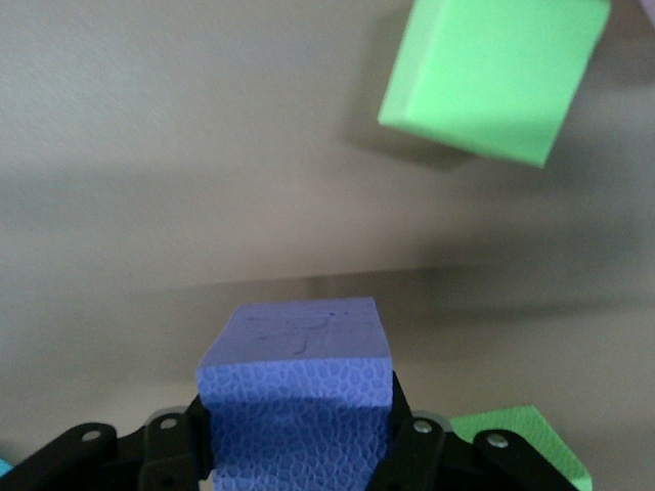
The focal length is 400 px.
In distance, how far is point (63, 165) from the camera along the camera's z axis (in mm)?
203

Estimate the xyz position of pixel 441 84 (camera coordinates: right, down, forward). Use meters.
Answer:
(0.039, -0.058, 0.139)

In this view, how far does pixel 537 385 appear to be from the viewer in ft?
0.86

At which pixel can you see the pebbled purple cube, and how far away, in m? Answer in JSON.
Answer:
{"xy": [298, 384], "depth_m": 0.117}

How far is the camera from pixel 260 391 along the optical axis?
0.12 metres

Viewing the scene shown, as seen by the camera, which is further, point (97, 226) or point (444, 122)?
point (97, 226)

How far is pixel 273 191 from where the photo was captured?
0.21 metres

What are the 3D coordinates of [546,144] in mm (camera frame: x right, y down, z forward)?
(81, -39, 148)

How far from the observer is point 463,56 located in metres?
0.14

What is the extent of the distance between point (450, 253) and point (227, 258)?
12.7cm

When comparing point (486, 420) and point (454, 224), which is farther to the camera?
point (486, 420)

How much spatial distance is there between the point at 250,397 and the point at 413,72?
0.412ft

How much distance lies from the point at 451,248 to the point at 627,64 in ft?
0.42

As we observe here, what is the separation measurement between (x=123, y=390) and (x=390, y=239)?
0.19 m

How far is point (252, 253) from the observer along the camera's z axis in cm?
22.3

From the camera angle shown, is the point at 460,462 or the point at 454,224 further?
the point at 454,224

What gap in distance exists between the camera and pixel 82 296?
0.742ft

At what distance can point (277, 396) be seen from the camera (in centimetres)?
11.8
